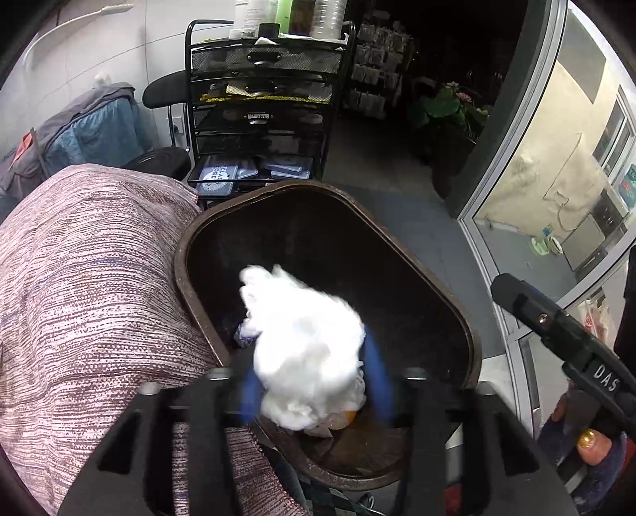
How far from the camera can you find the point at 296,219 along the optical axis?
0.311m

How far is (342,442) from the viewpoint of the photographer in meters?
0.292

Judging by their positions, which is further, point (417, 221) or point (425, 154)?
point (425, 154)

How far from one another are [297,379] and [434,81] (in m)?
3.264

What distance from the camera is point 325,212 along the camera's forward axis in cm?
30.2

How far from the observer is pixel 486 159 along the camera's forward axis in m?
1.015

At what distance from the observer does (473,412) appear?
5.9cm

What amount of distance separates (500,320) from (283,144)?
4.071 ft

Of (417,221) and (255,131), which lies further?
(417,221)

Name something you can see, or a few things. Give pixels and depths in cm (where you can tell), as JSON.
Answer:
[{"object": "pink striped cushion", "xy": [88, 286]}, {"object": "dark brown trash bin", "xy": [414, 264], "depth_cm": 24.1}, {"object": "black mesh drawer cart", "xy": [262, 107]}, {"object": "glass door", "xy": [557, 191]}, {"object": "white fluffy wad", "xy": [306, 345], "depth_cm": 10.4}]

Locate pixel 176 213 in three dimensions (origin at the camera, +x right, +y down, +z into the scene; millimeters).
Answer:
(-175, -65, 257)

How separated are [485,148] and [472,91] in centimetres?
100.6

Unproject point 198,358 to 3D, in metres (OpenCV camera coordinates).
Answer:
(-0.085, 0.064, 0.148)

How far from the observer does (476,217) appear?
1282 mm

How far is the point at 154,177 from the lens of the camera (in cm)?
26.7

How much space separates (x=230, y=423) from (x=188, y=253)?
17.7 centimetres

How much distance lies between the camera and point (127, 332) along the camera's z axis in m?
0.109

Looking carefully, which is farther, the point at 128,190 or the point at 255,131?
the point at 255,131
